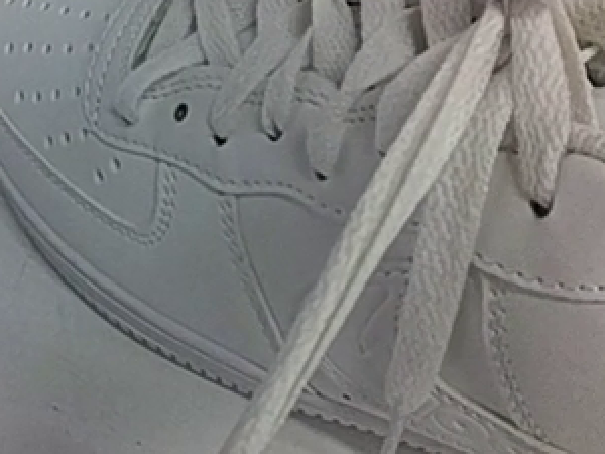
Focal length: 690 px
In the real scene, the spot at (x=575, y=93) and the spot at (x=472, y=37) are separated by 16 mm, point to point.
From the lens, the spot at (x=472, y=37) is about 93 mm away.
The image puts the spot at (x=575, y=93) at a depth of 89 mm.
